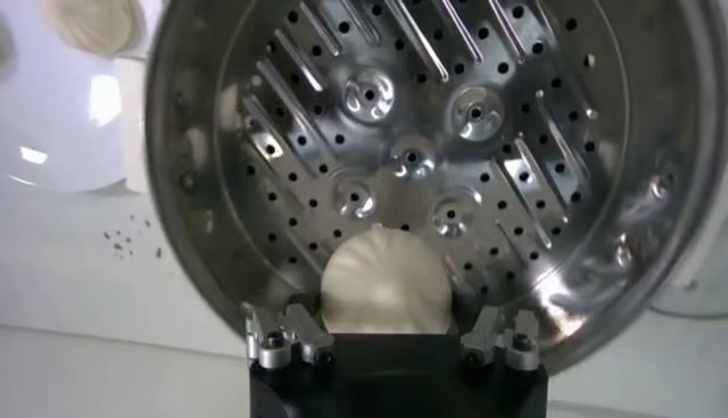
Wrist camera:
### Camera-to-point at (94, 74) range? Answer in a sentence.
The point at (94, 74) lies at roughly 39.4 centimetres from the camera.

### the depth at the point at (57, 108)? Answer in a sentence.
The z-distance from the camera to the point at (57, 108) is 41.2 centimetres.

### camera to the point at (613, 41) distance pls
Answer in a sentence.
The camera is separated from the point at (613, 41) by 21.8 centimetres.

### Range to the point at (520, 135)? Answer in a sentence.
Relative to the camera, the point at (520, 135) sits at a depth of 24.6 centimetres.

### How far off is the point at (42, 377) from whoever took this picture? Answer in a sentence.
From where the picture was taken, the point at (42, 377) is about 51.1 centimetres away.

### What depth does the camera see the point at (137, 135) at? Answer in a sentence.
The range from the camera to the point at (137, 135) is 21.3 centimetres.

### Checking: how far is the point at (567, 167) from my camera right now? Answer in a sentence.
The z-distance from the camera to the point at (567, 167) is 25.0 centimetres.

